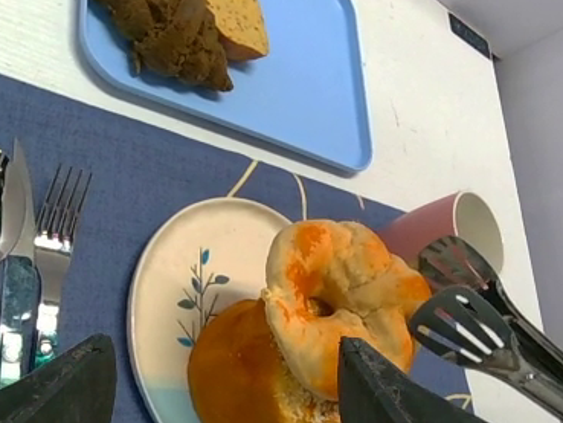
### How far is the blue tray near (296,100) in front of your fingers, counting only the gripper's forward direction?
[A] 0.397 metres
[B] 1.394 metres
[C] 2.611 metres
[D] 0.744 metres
[A]

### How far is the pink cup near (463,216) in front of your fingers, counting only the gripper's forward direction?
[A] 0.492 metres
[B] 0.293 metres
[B]

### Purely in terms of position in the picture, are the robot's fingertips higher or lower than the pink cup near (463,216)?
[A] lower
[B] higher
[A]

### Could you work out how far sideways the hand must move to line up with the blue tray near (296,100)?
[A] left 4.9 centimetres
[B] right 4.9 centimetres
[B]

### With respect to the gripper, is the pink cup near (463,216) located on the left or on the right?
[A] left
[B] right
[B]

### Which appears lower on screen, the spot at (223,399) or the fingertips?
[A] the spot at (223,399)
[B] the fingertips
[A]

